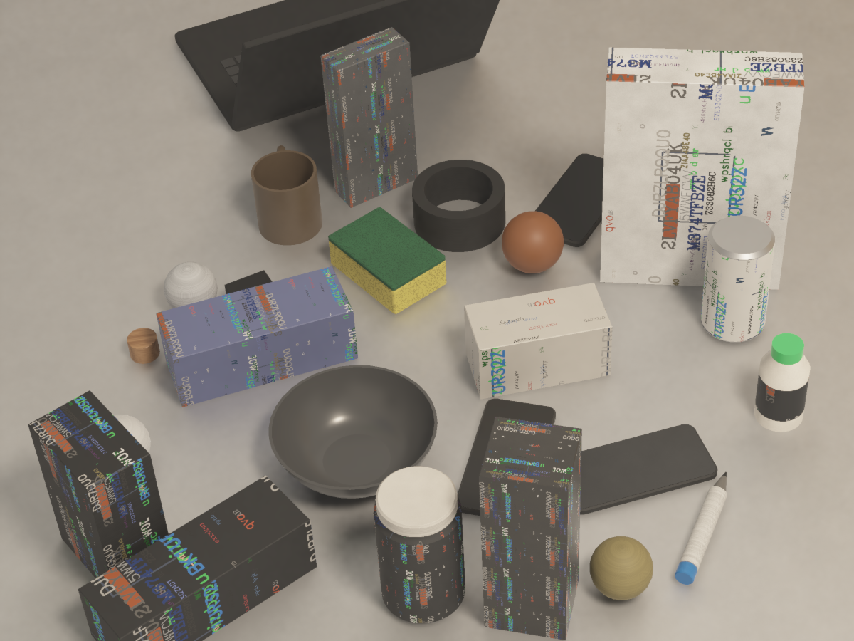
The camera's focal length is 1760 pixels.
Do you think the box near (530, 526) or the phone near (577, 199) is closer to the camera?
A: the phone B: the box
B
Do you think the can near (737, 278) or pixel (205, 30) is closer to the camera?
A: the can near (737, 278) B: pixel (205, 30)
A
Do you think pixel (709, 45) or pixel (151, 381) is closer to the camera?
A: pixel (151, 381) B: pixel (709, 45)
A
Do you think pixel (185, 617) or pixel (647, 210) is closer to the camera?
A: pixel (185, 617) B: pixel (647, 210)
A
